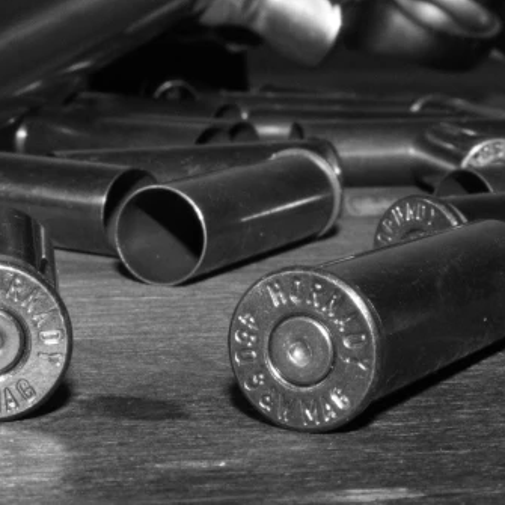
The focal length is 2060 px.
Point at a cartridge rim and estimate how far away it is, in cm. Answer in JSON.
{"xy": [326, 323], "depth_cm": 16.8}
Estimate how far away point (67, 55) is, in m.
0.256
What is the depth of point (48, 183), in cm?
21.8
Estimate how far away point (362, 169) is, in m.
0.251
